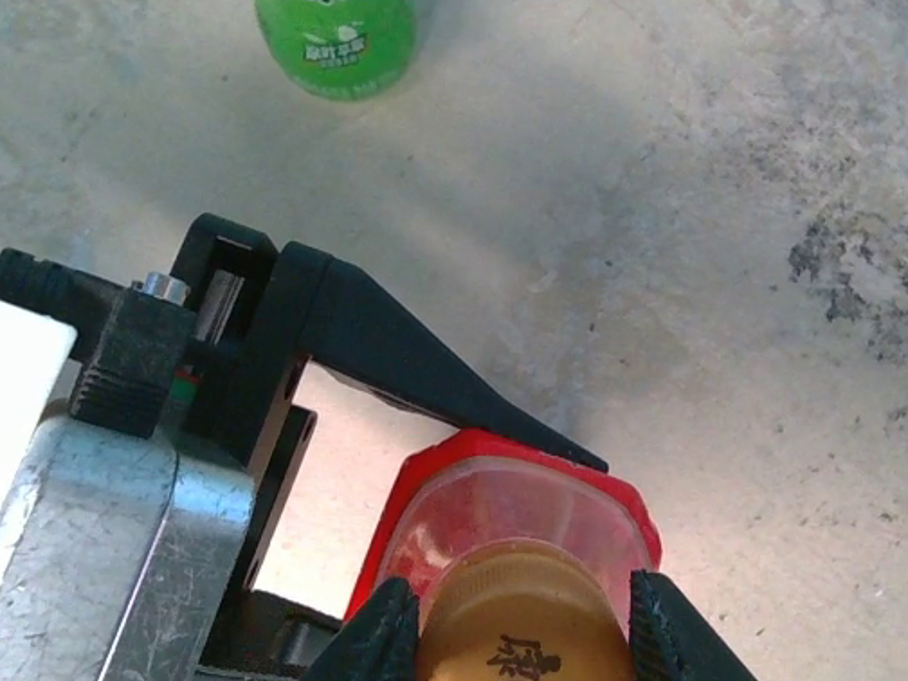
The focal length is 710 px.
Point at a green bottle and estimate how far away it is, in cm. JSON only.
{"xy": [332, 2], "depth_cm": 26.1}
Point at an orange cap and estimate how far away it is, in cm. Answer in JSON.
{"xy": [525, 678], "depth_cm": 9.1}
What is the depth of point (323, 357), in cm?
14.5
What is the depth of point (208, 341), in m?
0.14
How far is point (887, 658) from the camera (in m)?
0.31
